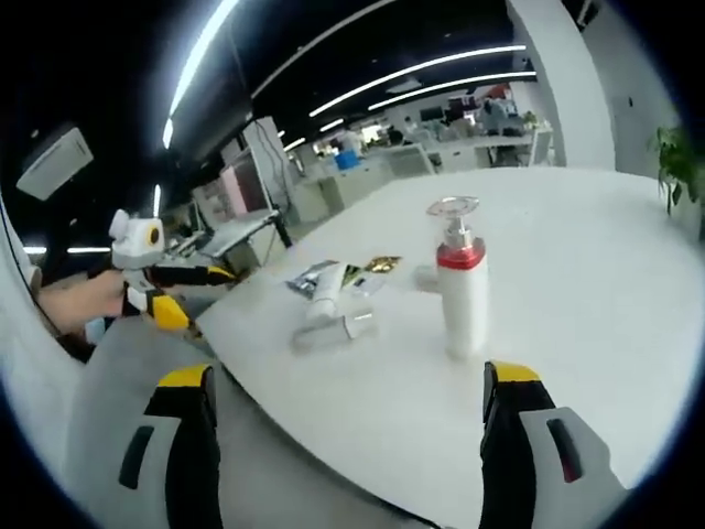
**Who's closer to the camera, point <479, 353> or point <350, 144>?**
Point <479, 353>

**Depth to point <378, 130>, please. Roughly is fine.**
15 ft

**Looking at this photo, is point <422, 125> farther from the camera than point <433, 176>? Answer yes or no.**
Yes

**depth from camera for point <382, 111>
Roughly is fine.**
14 ft

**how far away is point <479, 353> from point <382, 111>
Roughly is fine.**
18 ft

